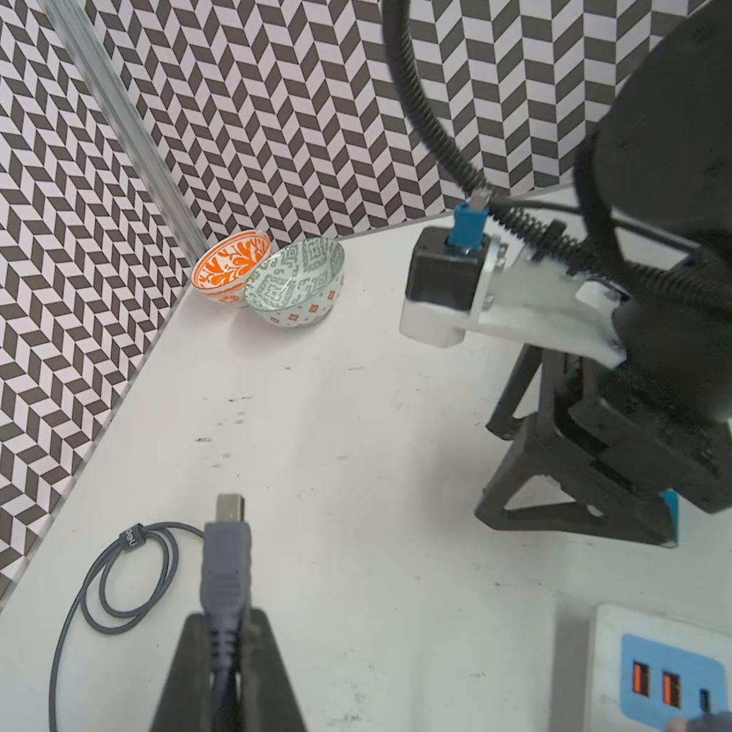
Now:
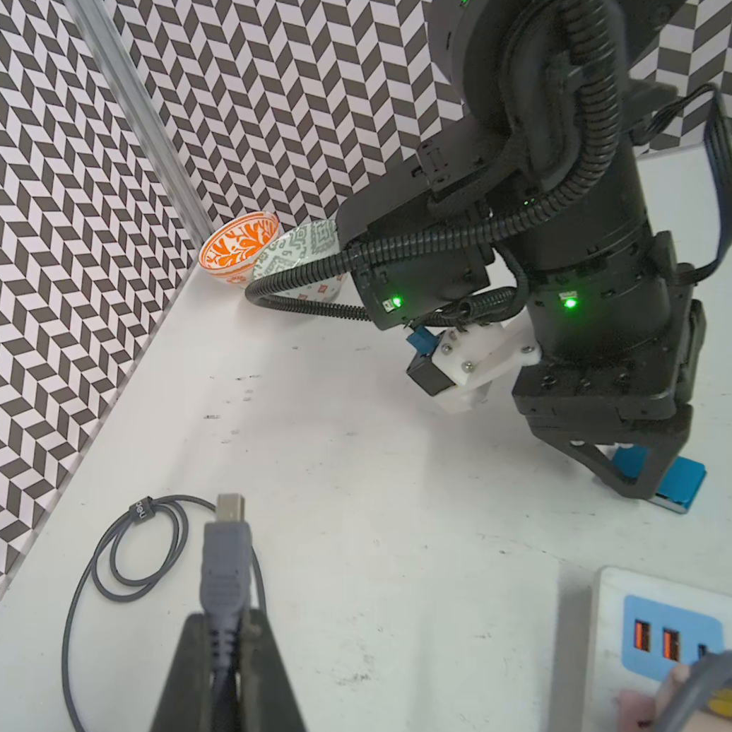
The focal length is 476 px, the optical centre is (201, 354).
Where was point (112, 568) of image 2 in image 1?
[102, 599]
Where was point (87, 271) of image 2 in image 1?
[80, 293]
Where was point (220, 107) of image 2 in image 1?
[212, 126]
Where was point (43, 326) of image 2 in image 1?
[35, 350]
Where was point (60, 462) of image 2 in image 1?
[53, 486]
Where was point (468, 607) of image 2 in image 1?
[462, 644]
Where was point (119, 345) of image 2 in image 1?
[113, 366]
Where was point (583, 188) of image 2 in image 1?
moved
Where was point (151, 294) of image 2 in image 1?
[145, 314]
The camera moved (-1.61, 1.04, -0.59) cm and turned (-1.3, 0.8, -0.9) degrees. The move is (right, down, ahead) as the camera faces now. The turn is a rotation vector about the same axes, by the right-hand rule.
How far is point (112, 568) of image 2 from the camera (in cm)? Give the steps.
In image 1: (102, 599)
Lens distortion: small, but non-square pixels can throw off triangulation
Depth by eye ≈ 41.2 cm
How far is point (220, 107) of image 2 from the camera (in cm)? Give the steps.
In image 1: (212, 126)
Lens distortion: small, but non-square pixels can throw off triangulation
Depth by eye ≈ 65.2 cm
